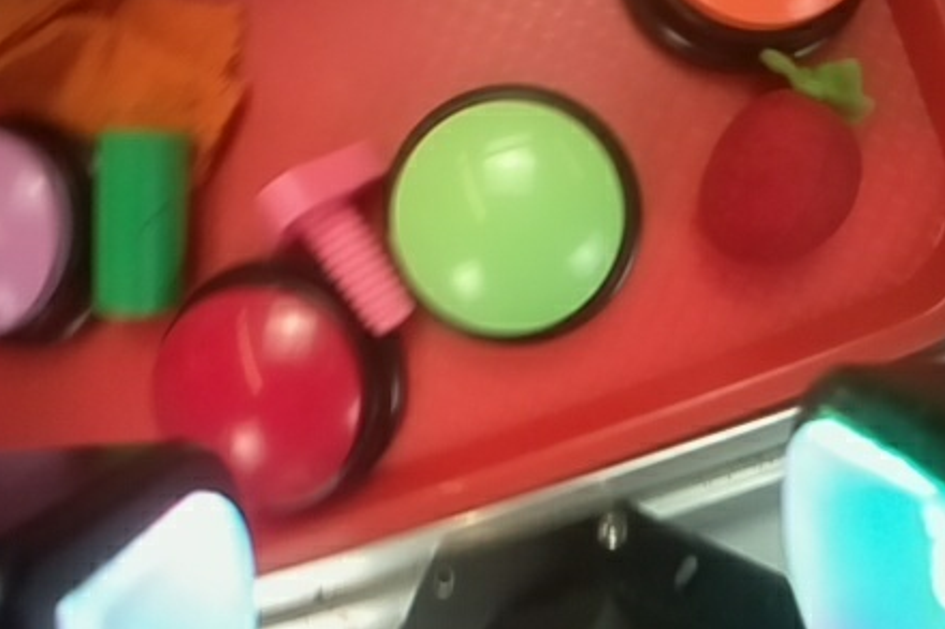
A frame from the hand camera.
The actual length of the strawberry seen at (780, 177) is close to 6.2 cm.
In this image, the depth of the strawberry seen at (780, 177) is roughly 20.3 cm.
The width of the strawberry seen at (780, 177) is 4.3 cm.
